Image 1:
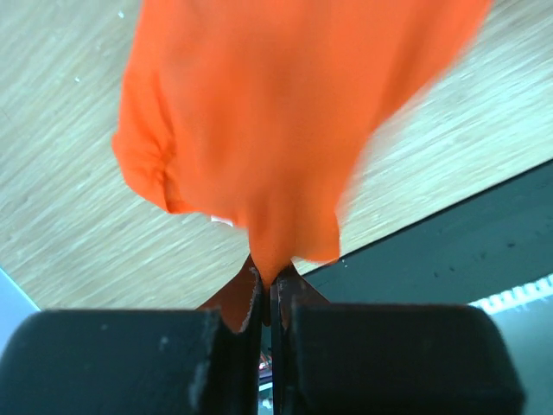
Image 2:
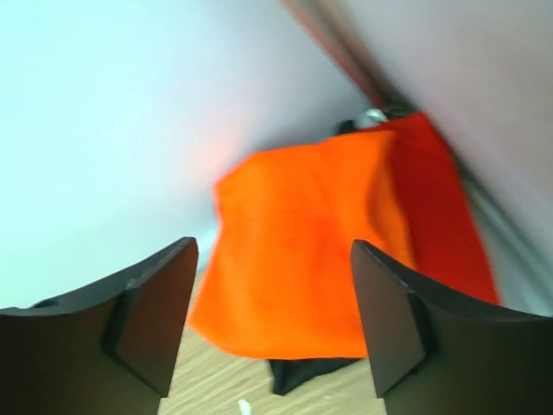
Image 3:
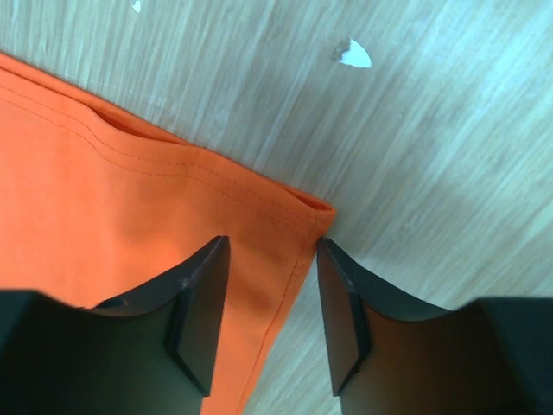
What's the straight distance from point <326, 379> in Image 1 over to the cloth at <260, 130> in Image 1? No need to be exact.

approx 24cm

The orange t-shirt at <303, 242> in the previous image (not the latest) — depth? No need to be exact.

31cm from the camera.

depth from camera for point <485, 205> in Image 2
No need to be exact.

29cm, roughly.

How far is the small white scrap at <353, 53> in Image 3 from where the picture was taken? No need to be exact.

12cm from the camera.

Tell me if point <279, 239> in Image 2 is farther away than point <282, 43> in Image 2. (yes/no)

yes

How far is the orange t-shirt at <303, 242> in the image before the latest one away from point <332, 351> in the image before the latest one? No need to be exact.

~9cm

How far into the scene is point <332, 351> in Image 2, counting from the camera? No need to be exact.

That's 28cm.

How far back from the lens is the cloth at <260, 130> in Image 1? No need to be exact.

About 25cm from the camera.

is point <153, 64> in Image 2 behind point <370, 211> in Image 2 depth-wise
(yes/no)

no

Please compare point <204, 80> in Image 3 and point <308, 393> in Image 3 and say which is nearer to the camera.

That would be point <204, 80> in Image 3.

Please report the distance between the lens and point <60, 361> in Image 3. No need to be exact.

It's 4cm away.

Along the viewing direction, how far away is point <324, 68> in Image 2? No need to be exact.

It's about 31cm away.

